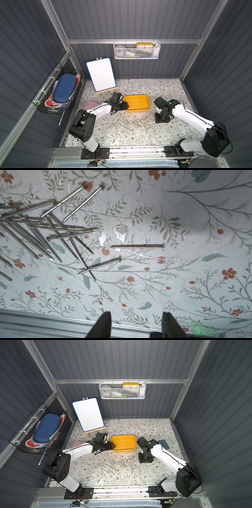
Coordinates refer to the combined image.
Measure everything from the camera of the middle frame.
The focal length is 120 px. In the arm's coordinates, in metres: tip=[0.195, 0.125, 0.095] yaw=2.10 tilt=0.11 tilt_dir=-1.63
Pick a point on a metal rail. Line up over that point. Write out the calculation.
Metal rail: pixel (47, 328)
Where the gripper would land: (144, 262)
Error right in the picture ≈ -0.214 m
Error up in the picture ≈ -0.174 m
Picture right, in the arm's axes = (cos(yaw), sin(yaw)) = (cos(2.10), sin(2.10)) = (-0.505, 0.863)
Picture up, in the arm's axes = (-sin(yaw), cos(yaw)) = (-0.863, -0.505)
Move = error right × picture right + error up × picture up = -0.214 × (-0.505, 0.863) + (-0.174) × (-0.863, -0.505) = (0.258, -0.097) m
Target = tip + move = (0.195, 0.125) + (0.258, -0.097) = (0.453, 0.028) m
Distance to move = √(0.258² + (-0.097)²) = 0.276 m
Already lined up (within 0.02 m)? 0.276 ≥ 0.02, so no
